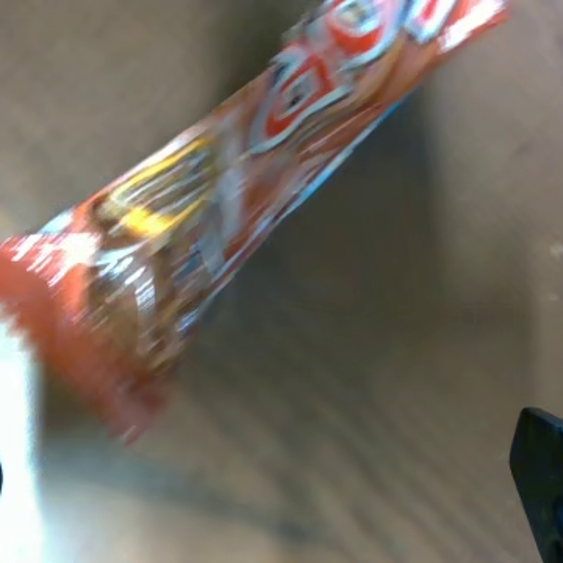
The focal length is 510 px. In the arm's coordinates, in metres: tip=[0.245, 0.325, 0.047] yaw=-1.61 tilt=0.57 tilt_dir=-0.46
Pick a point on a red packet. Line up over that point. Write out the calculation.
Red packet: at (103, 282)
Where the gripper would land: (194, 413)
Offset right in the picture ≈ -0.026 m
Offset up in the picture ≈ 0.035 m
Picture right, in the arm's axes = (cos(yaw), sin(yaw)) = (cos(-1.61), sin(-1.61)) = (-0.039, -0.999)
Picture up, in the arm's axes = (-sin(yaw), cos(yaw)) = (0.999, -0.039)
Move = offset right × picture right + offset up × picture up = -0.026 × (-0.039, -0.999) + 0.035 × (0.999, -0.039) = (0.036, 0.025) m
Target = tip + move = (0.245, 0.325) + (0.036, 0.025) = (0.281, 0.350) m
Distance to move = √(0.036² + 0.025²) = 0.044 m
Lined up before the move (within 0.02 m)? 0.044 ≥ 0.02, so no
